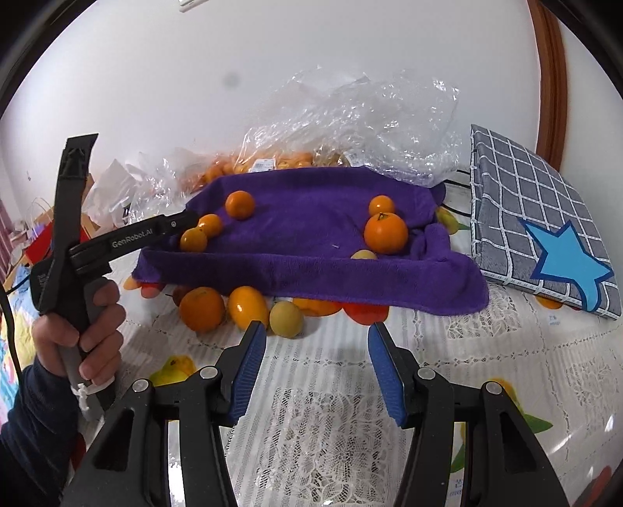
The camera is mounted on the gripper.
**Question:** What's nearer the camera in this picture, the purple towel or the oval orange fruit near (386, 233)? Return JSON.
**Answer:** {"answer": "oval orange fruit"}

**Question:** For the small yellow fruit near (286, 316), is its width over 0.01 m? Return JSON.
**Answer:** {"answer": true}

